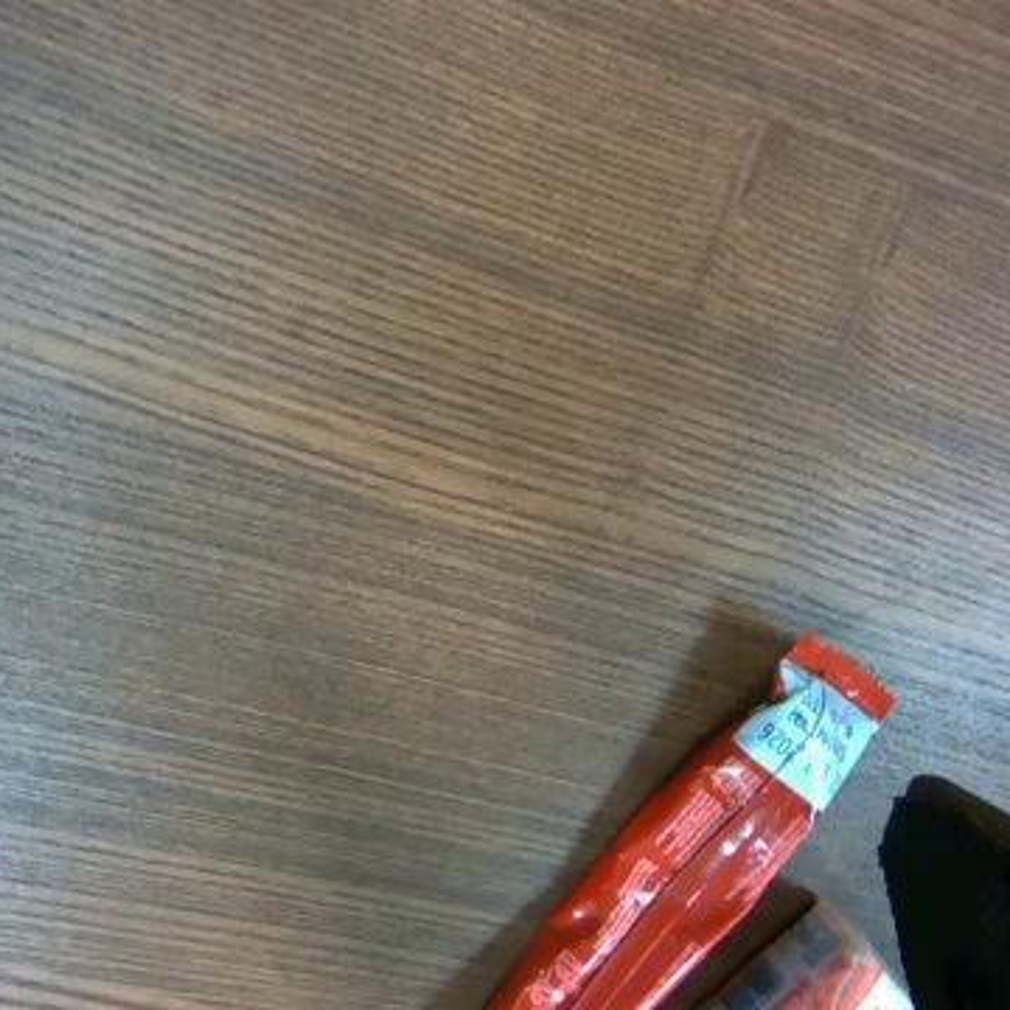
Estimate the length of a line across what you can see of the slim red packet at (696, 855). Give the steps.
Real size: about 3.1 cm
Opposite edges: (642, 808), (752, 904)
Size in the image = sqrt((752 - 642)^2 + (904 - 808)^2) = 146 px
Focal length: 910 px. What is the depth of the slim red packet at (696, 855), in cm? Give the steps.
Depth = focal length * real size / size in the image = 910 * 3.1 / 146 = 19.3 cm
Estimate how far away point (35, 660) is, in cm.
18.3
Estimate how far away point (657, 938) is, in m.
0.198
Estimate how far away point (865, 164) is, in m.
0.196
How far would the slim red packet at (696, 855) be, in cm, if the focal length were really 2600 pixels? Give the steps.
Depth = focal length * real size / size in the image = 2600 * 3.1 / 146 = 55.2 cm
